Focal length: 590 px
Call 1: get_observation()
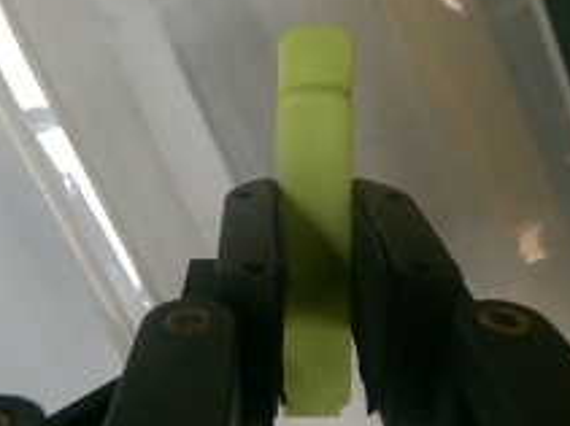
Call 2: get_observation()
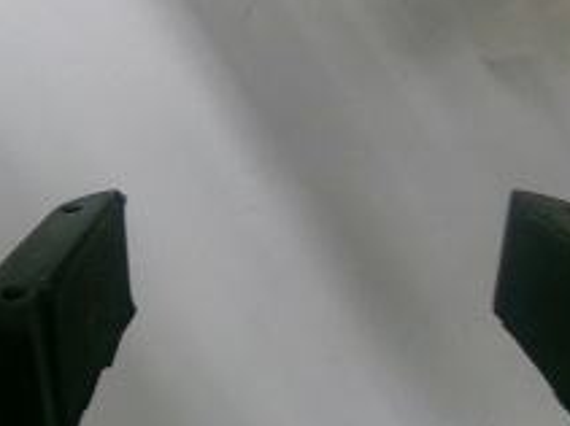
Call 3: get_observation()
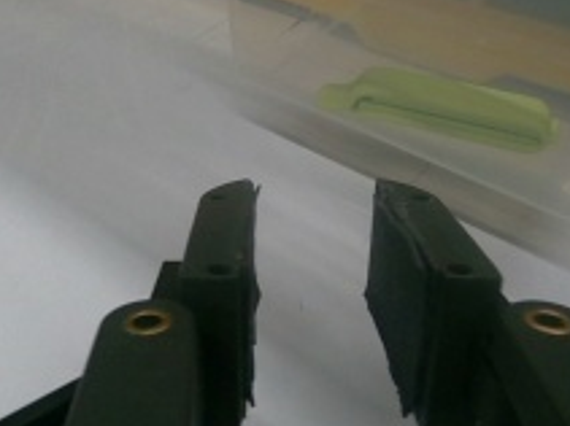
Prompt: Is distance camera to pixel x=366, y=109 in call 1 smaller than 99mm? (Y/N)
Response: N

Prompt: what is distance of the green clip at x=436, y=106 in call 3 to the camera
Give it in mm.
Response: Around 167mm.

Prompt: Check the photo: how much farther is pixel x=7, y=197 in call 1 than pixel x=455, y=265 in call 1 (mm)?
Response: About 103mm.

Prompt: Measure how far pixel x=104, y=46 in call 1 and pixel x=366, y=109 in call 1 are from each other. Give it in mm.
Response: Estimated: 83mm.

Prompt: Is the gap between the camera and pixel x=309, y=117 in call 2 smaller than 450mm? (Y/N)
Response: Y

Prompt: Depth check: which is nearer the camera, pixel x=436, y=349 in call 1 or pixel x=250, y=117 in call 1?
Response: I'd say pixel x=436, y=349 in call 1.

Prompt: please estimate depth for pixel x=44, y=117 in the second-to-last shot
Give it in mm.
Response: 185mm, roughly.

